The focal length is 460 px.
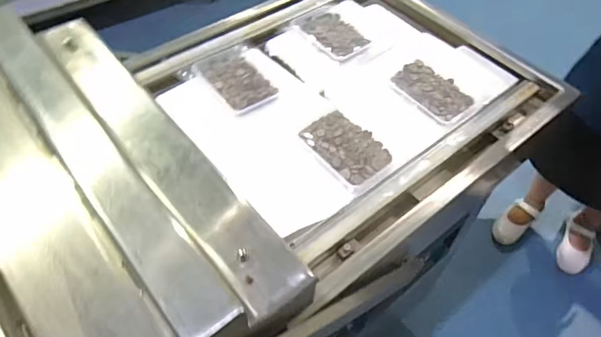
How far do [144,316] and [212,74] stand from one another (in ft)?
1.65

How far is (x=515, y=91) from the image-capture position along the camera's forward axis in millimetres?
849

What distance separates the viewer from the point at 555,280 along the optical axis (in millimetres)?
1525

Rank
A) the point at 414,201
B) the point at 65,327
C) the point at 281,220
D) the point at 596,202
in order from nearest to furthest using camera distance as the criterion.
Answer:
the point at 65,327, the point at 281,220, the point at 414,201, the point at 596,202

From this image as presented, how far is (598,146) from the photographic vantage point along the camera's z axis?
45.90 inches

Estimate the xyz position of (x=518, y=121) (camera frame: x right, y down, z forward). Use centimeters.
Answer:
(39.4, -8.6, 83.4)

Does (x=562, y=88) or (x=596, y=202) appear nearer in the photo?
(x=562, y=88)

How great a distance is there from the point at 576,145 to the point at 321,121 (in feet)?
2.59

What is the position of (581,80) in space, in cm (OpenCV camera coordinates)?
(71.4, -22.4, 117.5)

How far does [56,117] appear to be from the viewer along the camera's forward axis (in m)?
0.55

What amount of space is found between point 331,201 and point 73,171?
34.8 cm

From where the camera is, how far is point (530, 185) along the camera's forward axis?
1549mm

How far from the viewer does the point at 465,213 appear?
3.125 ft

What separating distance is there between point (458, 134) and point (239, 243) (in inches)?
17.80

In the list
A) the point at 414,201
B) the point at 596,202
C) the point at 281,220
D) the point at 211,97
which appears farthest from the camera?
the point at 596,202

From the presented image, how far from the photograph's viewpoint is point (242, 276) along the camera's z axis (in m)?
0.50

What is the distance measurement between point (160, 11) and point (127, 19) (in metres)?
0.19

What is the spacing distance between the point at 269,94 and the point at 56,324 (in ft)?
1.69

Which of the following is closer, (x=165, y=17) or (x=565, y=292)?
(x=565, y=292)

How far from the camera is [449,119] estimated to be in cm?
80.4

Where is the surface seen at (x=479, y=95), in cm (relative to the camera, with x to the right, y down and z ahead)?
(32.9, -13.4, 84.7)

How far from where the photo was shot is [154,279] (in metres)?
0.43

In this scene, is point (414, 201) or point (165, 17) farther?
point (165, 17)
